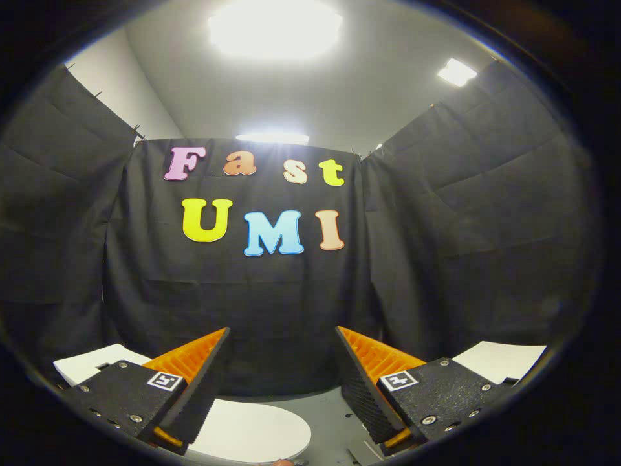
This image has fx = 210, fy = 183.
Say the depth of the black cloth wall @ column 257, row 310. 112 centimetres
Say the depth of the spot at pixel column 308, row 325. 118 centimetres
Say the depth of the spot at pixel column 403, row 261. 111 centimetres
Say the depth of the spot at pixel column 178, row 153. 133 centimetres
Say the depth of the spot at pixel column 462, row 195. 82 centimetres
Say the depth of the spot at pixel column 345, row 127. 303 centimetres
